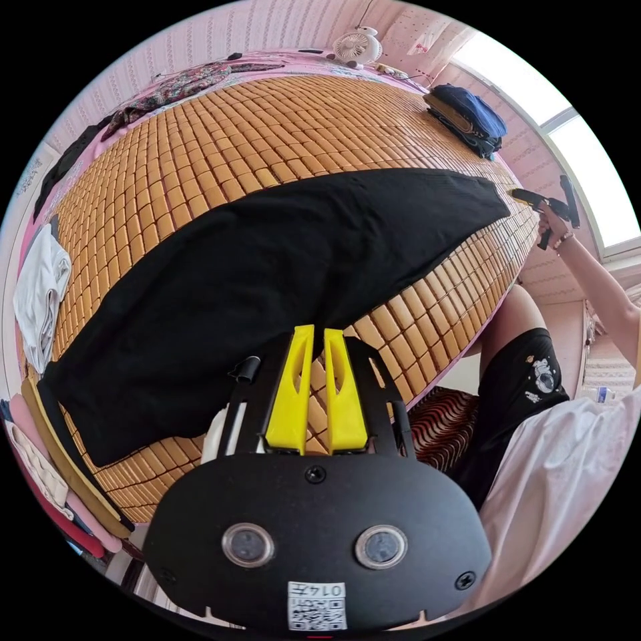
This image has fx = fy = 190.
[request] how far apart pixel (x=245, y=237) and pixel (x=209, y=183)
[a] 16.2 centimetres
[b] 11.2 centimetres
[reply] b
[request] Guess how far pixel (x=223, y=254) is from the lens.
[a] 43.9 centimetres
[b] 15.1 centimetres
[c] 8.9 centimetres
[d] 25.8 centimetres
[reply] b
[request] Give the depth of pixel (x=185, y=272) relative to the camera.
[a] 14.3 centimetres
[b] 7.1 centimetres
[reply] a
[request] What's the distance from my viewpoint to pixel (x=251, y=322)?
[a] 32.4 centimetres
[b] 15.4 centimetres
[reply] b
